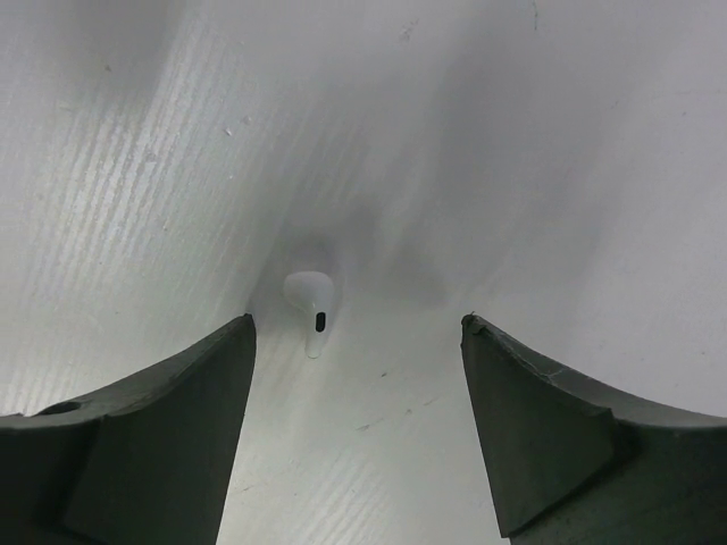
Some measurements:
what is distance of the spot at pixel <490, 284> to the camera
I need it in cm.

16.0 centimetres.

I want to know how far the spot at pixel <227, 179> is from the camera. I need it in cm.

13.4 centimetres.

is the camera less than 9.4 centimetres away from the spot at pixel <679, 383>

Nope.

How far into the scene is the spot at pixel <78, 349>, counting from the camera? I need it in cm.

14.5 centimetres.

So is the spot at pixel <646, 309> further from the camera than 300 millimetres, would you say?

Nope.

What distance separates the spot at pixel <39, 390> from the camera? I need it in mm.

148 millimetres.

